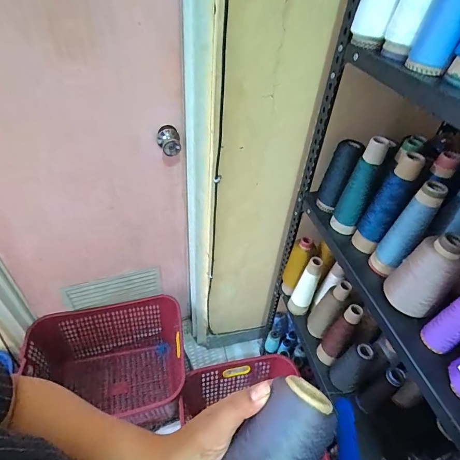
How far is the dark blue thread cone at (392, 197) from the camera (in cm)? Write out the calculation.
Edges: (420, 154), (358, 250)
True size ~ 23.8 cm
Size in the image = sqrt((420 - 358)**2 + (250 - 154)**2) = 114 px
Focal length ~ 310 px
Distance from the camera = focal length * true size / size in the image = 310 * 23.8 / 114 = 64.7 cm
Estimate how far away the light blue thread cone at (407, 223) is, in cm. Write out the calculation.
Edges: (443, 184), (376, 273)
True size ~ 21.4 cm
Size in the image = sqrt((443 - 376)**2 + (273 - 184)**2) = 111 px
Distance from the camera = focal length * true size / size in the image = 310 * 21.4 / 111 = 59.8 cm
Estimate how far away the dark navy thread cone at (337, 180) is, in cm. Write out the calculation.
Edges: (354, 140), (319, 209)
True size ~ 18.6 cm
Size in the image = sqrt((354 - 319)**2 + (209 - 140)**2) = 77 px
Distance from the camera = focal length * true size / size in the image = 310 * 18.6 / 77 = 74.9 cm
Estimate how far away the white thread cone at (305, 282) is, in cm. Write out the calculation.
Edges: (320, 257), (293, 314)
True size ~ 19.0 cm
Size in the image = sqrt((320 - 293)**2 + (314 - 257)**2) = 63 px
Distance from the camera = focal length * true size / size in the image = 310 * 19.0 / 63 = 93.5 cm
